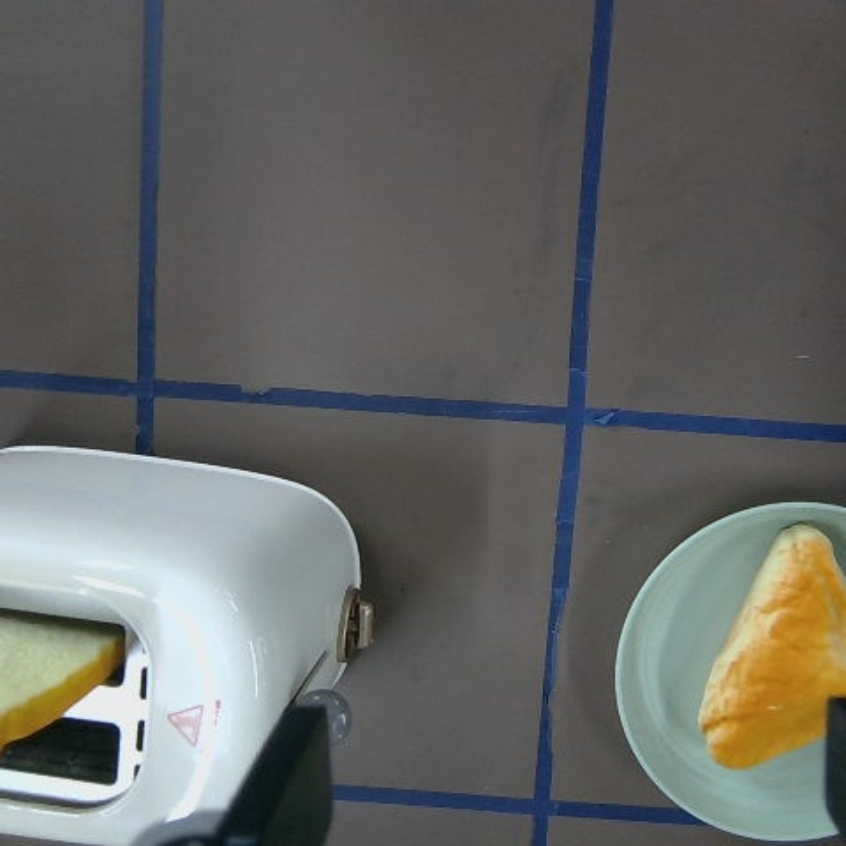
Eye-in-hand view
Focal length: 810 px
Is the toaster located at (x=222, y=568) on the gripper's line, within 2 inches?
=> No.
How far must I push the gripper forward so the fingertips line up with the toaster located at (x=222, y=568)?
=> 171 millimetres.
